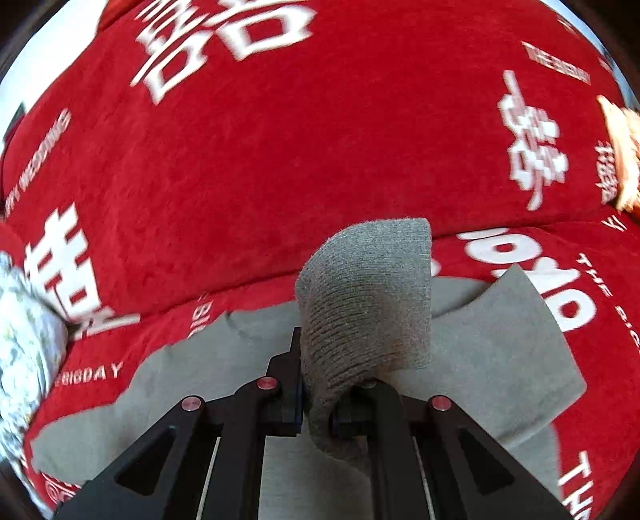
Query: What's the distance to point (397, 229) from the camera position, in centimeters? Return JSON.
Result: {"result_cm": 8.8}
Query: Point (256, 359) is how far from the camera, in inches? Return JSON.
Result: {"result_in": 9.9}
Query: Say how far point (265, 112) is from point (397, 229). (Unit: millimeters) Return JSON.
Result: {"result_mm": 203}
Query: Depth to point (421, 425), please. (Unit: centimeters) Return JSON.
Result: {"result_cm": 6.4}
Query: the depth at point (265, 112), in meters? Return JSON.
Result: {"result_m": 0.206}
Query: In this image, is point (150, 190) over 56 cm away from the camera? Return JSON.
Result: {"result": false}
